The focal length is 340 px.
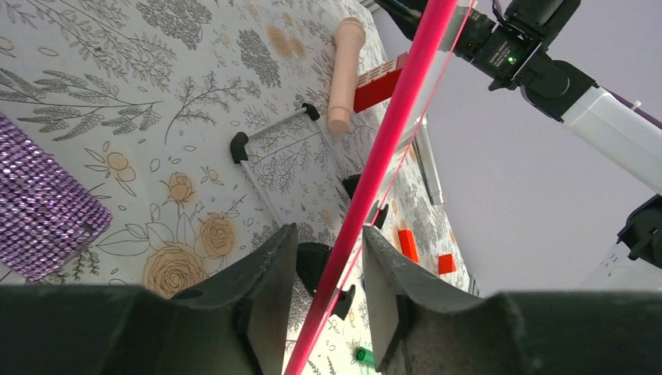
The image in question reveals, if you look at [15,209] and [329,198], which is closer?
[15,209]

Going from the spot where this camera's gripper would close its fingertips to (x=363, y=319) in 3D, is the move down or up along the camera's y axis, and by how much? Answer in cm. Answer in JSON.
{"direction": "down", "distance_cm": 11.4}

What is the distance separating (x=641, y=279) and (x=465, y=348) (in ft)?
1.845

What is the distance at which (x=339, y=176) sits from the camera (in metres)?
0.400

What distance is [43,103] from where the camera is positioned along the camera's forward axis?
15.8 cm

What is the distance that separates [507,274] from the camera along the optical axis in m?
0.842

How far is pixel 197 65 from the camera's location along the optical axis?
10.01 inches

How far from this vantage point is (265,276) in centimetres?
8.7

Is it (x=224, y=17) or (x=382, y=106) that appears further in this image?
(x=382, y=106)

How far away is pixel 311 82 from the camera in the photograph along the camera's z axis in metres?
0.414

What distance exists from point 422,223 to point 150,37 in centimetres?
53.5

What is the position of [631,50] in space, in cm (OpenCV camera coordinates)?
(58.6, -27.6, 65.2)

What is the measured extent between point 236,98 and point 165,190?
0.114 m

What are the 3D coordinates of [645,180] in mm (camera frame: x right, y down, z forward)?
(389, -13, 412)

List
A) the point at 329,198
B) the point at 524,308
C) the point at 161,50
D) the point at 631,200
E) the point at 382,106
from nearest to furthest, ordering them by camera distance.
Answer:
the point at 524,308 < the point at 161,50 < the point at 329,198 < the point at 382,106 < the point at 631,200

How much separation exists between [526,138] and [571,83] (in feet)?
1.263

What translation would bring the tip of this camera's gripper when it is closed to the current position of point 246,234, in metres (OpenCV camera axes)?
(-0.060, 0.013, 0.094)

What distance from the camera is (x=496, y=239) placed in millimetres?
831

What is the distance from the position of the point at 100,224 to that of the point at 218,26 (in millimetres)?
224

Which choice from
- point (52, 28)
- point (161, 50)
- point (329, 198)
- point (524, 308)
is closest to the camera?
point (524, 308)

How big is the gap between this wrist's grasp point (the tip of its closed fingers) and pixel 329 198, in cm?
21.4

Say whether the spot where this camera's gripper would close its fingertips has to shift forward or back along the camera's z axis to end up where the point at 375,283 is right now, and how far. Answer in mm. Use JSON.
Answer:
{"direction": "back", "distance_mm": 57}

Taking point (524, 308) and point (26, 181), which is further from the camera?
point (26, 181)

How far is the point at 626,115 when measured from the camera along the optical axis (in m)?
0.396

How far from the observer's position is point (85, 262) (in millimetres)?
153

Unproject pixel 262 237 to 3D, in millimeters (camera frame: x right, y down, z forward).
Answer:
(-54, 36, 257)

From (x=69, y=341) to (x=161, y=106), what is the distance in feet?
0.706
